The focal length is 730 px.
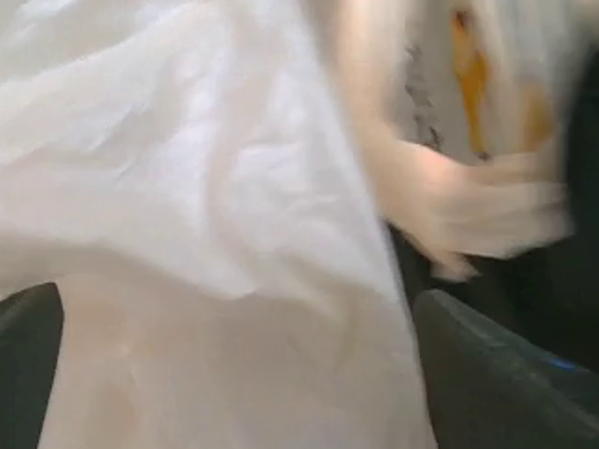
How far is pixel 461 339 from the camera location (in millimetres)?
120

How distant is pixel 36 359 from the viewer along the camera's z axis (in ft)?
0.427

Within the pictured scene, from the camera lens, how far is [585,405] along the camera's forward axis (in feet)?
0.291

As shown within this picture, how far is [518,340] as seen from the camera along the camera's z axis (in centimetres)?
11.2

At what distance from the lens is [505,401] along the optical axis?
101mm
